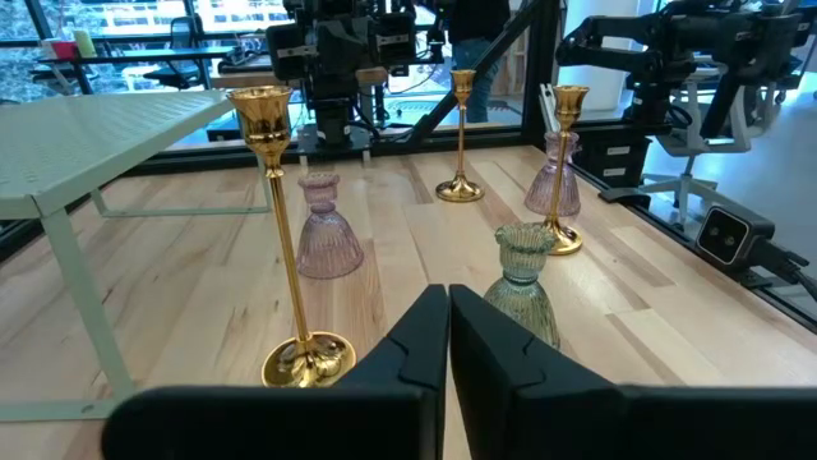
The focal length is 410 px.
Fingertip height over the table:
162 millimeters
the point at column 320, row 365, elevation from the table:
16 millimeters
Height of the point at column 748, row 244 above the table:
37 millimeters
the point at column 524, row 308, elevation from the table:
47 millimeters
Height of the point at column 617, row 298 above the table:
0 millimeters
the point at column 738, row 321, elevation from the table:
0 millimeters
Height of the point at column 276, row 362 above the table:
16 millimeters
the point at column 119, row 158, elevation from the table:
153 millimeters
